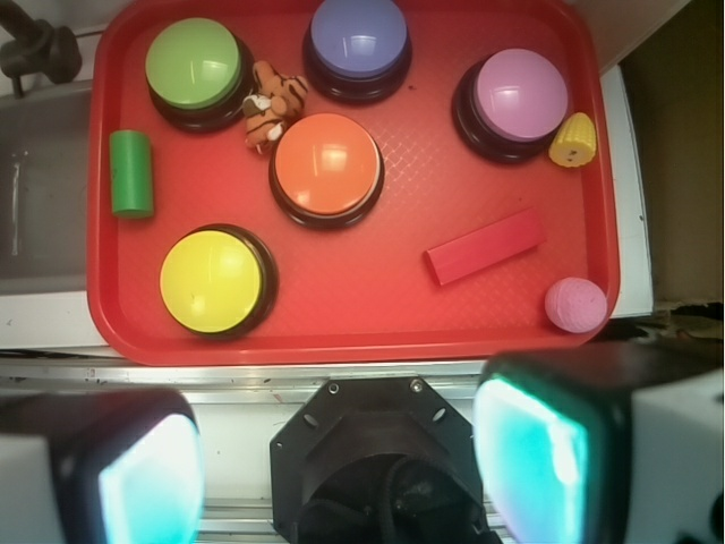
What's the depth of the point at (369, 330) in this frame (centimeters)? 29.4
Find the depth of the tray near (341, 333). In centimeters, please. 29.3
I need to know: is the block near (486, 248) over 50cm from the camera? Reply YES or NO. NO
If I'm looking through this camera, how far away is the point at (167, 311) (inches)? 11.5
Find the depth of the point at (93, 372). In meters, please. 0.290
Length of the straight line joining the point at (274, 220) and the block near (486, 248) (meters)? 0.166
